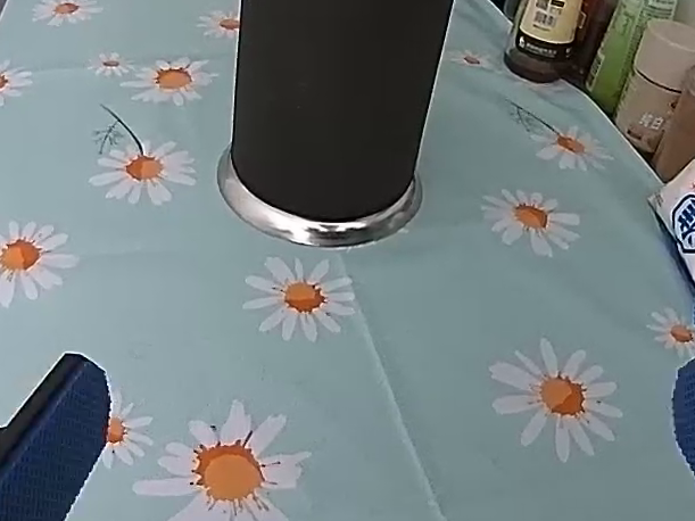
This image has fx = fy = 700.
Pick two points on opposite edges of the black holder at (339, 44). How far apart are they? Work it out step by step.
Actual size ≈ 9.8 cm
Opposite edges: (237, 53), (432, 91)
Size in pixels = √((432 - 237)² + (91 - 53)²) = 199 px
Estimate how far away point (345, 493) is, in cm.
25.3
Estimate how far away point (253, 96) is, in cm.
34.5
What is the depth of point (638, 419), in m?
0.303
